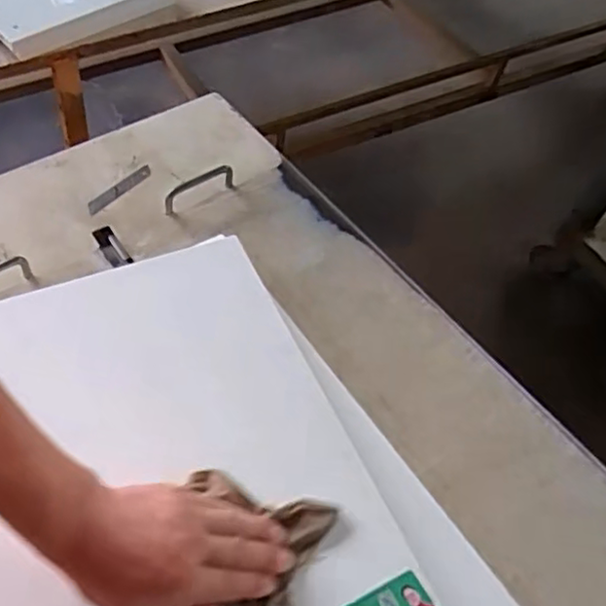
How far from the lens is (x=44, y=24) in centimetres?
95.7

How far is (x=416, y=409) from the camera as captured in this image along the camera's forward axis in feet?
2.216

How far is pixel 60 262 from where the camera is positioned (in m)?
0.703

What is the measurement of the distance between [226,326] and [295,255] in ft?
0.471

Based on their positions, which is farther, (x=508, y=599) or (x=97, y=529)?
(x=508, y=599)

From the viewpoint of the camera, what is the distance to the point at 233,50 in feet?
6.677

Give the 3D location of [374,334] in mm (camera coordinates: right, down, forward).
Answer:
(69, 30, 722)

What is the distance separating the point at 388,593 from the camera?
529mm

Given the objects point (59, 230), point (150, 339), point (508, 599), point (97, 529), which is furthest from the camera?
point (59, 230)

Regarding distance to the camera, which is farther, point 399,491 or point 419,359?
point 419,359

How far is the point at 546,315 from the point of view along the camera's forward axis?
1672 mm

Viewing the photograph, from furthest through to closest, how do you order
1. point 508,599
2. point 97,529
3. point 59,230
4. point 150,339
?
point 59,230
point 150,339
point 508,599
point 97,529

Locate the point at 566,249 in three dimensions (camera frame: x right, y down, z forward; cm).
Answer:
(58.8, -13.3, 165.4)

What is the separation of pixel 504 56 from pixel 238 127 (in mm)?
1240

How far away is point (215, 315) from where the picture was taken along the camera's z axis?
0.668m

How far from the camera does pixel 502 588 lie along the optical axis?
1.888 ft

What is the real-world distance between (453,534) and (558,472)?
13.2 centimetres

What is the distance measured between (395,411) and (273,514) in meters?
0.185

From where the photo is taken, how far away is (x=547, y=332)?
167.0 centimetres

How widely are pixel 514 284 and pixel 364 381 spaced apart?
112.7 centimetres

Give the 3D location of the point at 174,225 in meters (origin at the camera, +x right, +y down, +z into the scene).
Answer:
(-0.157, -0.095, 0.767)

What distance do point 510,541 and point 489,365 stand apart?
174 millimetres

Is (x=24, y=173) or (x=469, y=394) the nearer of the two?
(x=469, y=394)
